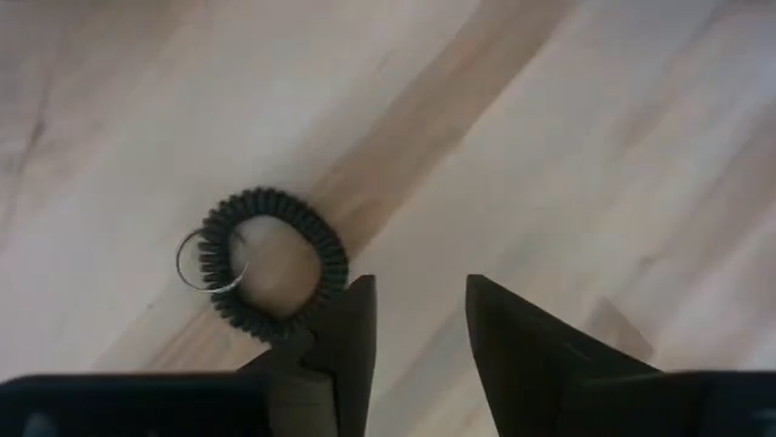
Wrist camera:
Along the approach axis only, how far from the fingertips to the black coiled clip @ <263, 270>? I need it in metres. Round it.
About 0.03 metres
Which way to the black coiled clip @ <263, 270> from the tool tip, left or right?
Left
